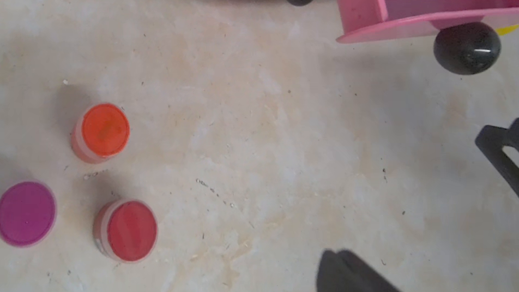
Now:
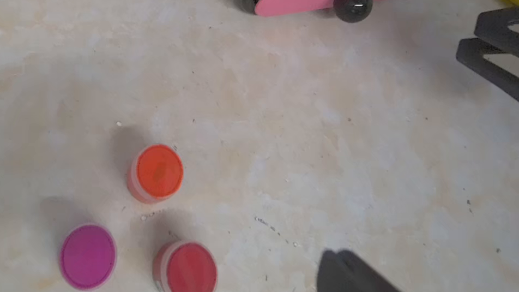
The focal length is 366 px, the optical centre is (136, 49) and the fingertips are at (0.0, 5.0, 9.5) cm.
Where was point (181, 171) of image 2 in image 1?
[127, 131]
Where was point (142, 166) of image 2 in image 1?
[88, 125]
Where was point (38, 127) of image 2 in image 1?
out of view
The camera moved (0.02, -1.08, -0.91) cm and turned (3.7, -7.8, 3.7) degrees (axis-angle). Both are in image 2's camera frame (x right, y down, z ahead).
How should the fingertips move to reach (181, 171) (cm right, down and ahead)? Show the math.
Same point in image 1: (127, 131)
Lens distortion: small, but non-square pixels can throw off triangulation
Estimated depth ≈ 23.1 cm
Right of the camera ≈ 2.8 cm
Down from the camera ≈ 7.1 cm
From the fingertips = (right, down, depth) - fingertips = (2.8, 7.1, 23.1) - (0.0, 5.0, 9.5) = (2.8, 2.1, 13.6) cm
Is that point where the fingertips would close? no
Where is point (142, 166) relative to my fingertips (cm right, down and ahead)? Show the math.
Same point in image 1: (88, 125)
Lens distortion: small, but non-square pixels can throw off triangulation
Estimated depth ≈ 22.8 cm
Right of the camera ≈ 0.4 cm
Down from the camera ≈ 6.8 cm
From the fingertips = (right, down, depth) - fingertips = (0.4, 6.8, 22.8) - (0.0, 5.0, 9.5) = (0.4, 1.8, 13.3) cm
Is that point where the fingertips would close? no
